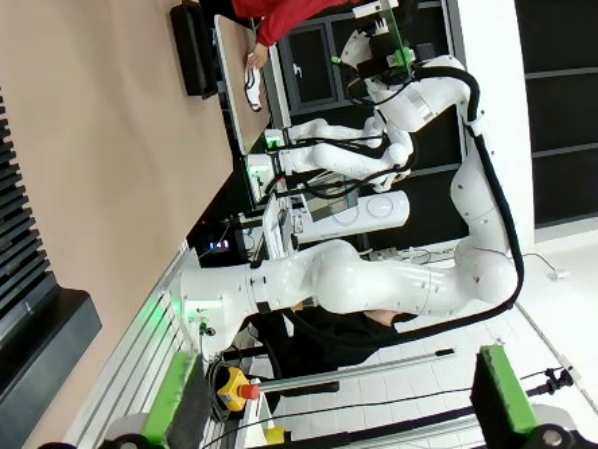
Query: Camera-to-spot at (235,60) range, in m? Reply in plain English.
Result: Its depth is about 2.11 metres.
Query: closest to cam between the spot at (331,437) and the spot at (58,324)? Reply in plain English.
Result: The spot at (58,324), it seems.
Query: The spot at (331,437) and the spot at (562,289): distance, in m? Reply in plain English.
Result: Roughly 4.30 metres.
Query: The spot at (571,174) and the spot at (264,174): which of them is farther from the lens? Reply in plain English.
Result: The spot at (571,174) lies farther out.
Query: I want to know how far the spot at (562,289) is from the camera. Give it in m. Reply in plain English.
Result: Depth: 4.22 metres.
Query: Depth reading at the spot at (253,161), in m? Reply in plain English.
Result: Its depth is about 2.11 metres.
